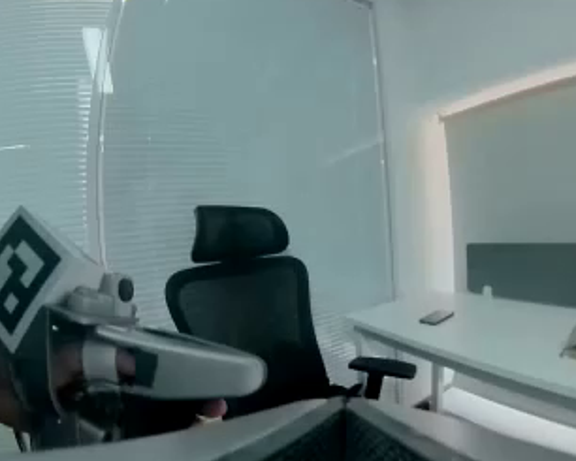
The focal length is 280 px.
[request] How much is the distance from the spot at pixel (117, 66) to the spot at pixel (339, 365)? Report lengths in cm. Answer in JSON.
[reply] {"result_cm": 145.8}
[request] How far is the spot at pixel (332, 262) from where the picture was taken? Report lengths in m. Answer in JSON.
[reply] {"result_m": 1.182}
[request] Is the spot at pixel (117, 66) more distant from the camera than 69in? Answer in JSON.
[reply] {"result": false}
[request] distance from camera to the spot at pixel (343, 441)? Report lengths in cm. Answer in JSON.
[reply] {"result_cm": 8.9}
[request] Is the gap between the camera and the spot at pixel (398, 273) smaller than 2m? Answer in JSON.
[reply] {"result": true}
